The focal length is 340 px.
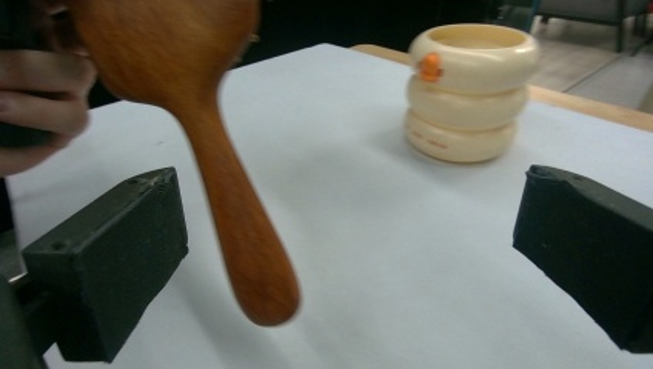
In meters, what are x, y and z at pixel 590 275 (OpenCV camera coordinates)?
(0.057, 0.020, 0.072)

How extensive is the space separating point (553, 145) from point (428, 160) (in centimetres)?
12.6

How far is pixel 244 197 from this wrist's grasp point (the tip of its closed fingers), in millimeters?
45

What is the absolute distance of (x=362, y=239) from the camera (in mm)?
237

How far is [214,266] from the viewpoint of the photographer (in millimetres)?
225

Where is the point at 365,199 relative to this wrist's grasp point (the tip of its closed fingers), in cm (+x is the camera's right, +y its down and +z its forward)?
(2.3, 0.6, 15.9)

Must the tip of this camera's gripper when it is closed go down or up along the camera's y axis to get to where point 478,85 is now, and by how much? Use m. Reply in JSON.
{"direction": "up", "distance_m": 0.082}

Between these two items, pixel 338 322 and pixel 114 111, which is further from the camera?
pixel 114 111

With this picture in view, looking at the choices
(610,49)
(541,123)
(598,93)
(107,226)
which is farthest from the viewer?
(610,49)

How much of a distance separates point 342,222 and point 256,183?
3.56 inches

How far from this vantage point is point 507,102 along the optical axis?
0.266m

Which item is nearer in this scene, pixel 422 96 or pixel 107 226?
pixel 107 226

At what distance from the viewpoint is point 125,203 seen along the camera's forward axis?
0.068m

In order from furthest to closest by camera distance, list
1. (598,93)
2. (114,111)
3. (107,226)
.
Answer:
(598,93)
(114,111)
(107,226)

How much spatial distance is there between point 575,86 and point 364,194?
8.282 ft

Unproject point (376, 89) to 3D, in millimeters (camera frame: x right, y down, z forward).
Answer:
(67, -125, 445)

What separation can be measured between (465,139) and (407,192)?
69 mm

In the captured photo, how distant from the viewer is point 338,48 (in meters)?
0.604

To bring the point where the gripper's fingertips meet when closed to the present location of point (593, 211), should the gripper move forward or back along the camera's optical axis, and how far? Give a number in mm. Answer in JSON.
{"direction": "back", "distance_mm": 42}

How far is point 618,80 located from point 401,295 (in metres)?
2.813

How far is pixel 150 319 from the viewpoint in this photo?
0.644ft

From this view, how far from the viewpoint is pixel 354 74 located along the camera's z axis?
1.618 ft

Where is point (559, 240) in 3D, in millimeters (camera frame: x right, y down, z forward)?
(55, 13, 78)

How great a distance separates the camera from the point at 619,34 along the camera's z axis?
266.6 centimetres

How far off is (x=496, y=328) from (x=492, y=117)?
164mm

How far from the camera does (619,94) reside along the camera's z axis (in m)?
2.020
